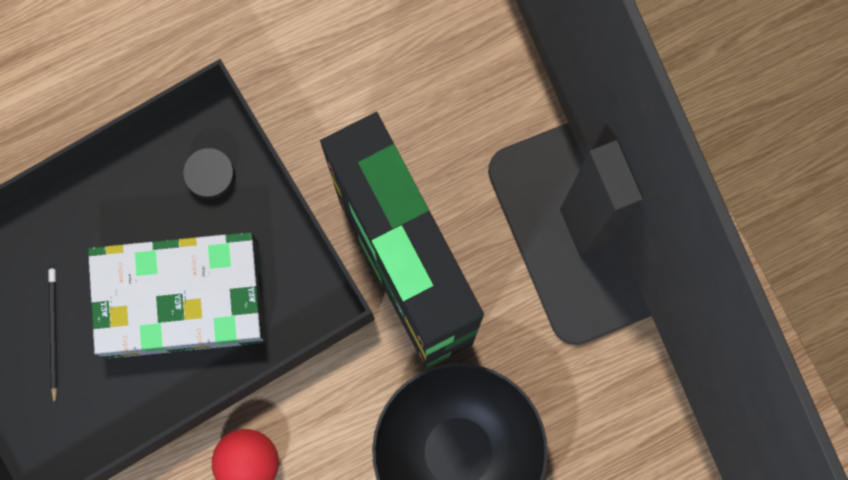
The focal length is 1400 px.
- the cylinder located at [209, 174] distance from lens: 4.7ft
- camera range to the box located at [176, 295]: 4.6ft
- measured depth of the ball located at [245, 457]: 4.5ft
